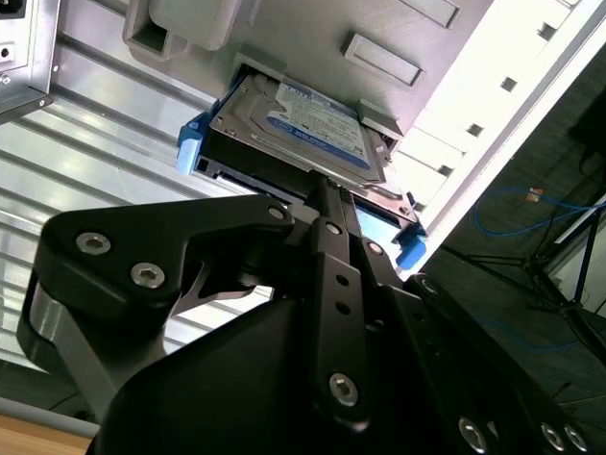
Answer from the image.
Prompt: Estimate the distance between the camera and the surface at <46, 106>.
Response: roughly 307 mm

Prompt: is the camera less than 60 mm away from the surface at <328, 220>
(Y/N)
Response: N

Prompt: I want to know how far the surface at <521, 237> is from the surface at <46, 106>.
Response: roughly 1354 mm

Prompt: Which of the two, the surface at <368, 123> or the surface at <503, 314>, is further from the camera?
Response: the surface at <503, 314>

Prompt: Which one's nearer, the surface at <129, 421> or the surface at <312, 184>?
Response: the surface at <129, 421>

